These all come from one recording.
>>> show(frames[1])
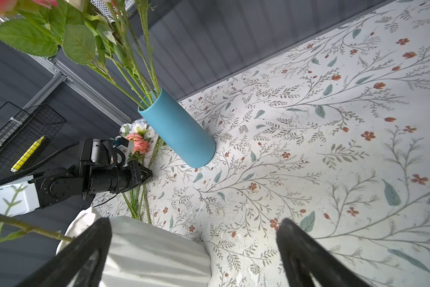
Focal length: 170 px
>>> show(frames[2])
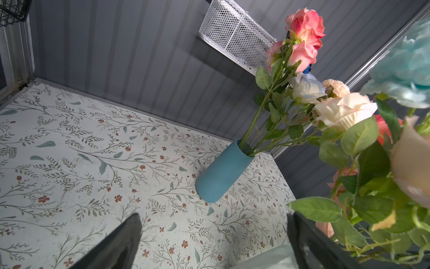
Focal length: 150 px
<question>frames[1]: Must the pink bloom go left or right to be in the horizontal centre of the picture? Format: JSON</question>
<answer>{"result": "right"}</answer>
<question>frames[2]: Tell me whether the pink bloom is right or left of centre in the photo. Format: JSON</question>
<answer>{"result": "right"}</answer>
